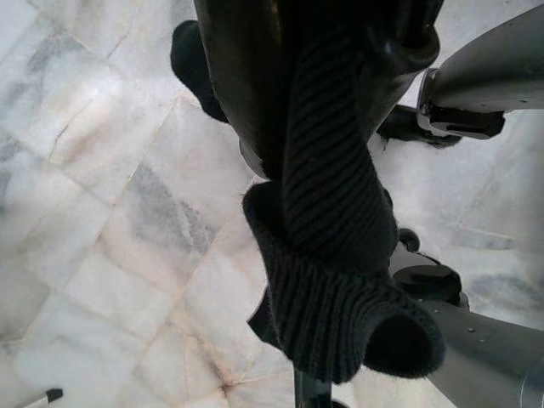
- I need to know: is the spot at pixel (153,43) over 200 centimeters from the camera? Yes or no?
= No.
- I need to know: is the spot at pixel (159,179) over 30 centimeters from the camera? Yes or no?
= Yes.
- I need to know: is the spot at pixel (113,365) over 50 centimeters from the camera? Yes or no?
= Yes.
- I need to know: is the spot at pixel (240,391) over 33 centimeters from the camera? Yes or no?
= Yes.
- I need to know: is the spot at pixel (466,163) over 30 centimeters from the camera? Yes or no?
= Yes.
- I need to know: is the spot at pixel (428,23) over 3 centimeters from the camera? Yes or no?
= Yes.
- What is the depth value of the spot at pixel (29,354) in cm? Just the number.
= 85.4
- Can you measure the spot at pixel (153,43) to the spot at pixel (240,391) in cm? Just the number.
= 83.2
